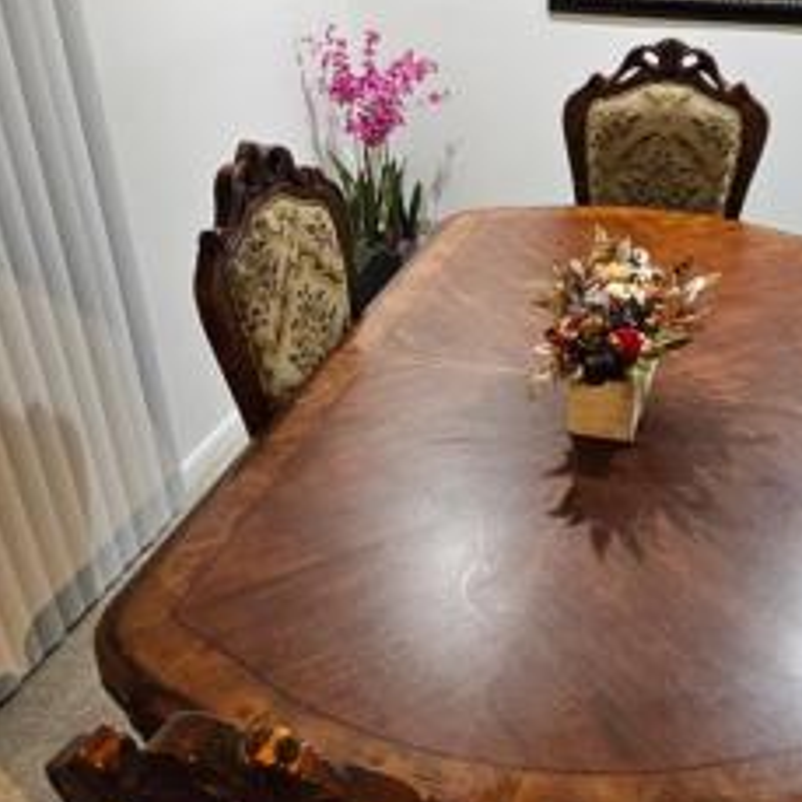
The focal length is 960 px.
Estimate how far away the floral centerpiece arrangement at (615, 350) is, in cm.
137.4
